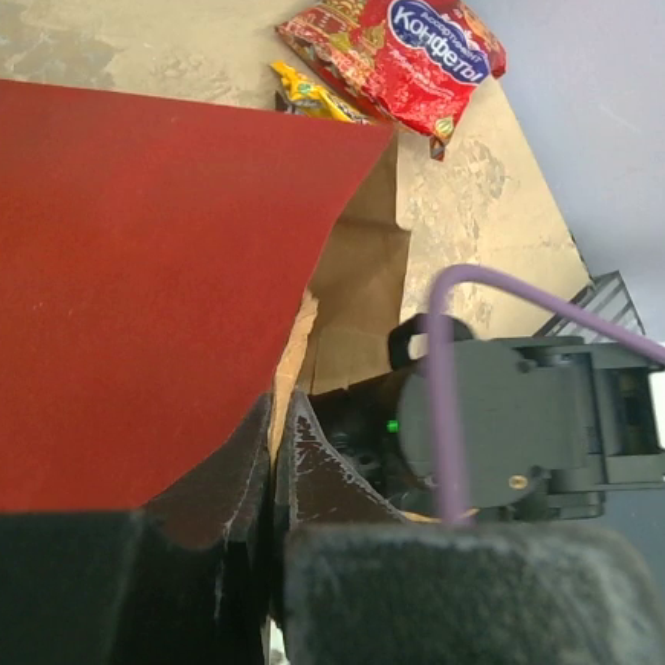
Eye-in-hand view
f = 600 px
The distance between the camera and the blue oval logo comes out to 590 millimetres.
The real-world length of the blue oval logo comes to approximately 119 millimetres.
